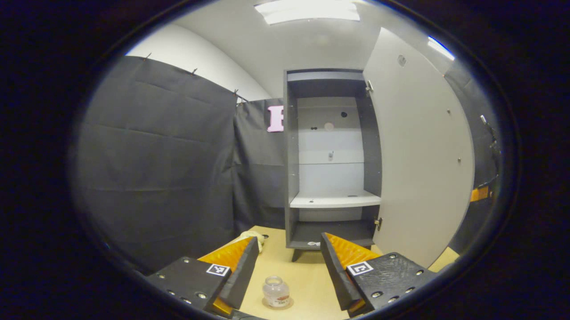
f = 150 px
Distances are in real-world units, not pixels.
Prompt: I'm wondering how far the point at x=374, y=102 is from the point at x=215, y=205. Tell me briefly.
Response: 131.7 centimeters or so.

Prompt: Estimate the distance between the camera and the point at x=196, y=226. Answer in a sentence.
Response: The depth is 84.6 centimeters.

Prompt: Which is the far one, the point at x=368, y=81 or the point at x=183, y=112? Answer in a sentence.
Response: I'd go with the point at x=183, y=112.

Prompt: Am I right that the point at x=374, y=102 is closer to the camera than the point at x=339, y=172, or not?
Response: Yes.

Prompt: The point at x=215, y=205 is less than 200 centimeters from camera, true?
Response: Yes.

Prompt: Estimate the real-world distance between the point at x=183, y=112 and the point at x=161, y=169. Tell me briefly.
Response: 52.1 centimeters

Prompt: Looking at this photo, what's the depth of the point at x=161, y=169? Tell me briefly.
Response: Approximately 69.9 centimeters.

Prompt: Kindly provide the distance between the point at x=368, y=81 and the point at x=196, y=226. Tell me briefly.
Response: Best guess: 150.0 centimeters.

